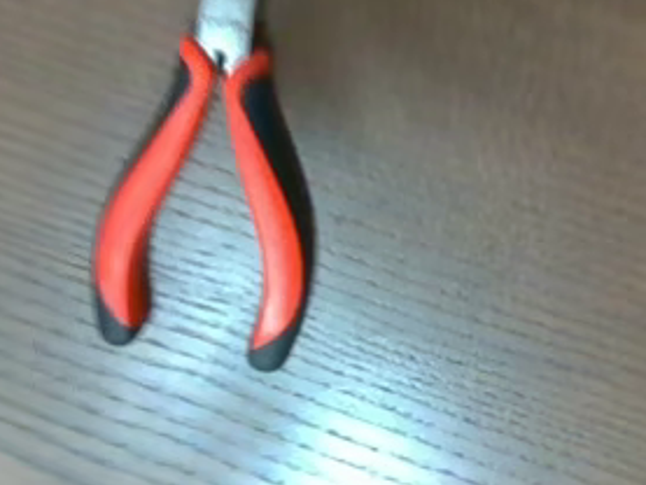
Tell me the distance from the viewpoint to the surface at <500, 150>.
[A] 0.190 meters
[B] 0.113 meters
A

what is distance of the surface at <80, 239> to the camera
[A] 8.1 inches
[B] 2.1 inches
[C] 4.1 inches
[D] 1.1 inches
A

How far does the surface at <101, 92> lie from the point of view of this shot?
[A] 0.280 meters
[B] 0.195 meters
B

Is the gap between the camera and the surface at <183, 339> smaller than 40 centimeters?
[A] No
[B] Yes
B

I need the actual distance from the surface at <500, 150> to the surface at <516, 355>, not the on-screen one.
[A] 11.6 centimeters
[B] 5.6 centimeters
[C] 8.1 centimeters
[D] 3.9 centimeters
B

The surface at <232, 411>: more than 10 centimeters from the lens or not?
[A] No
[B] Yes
B

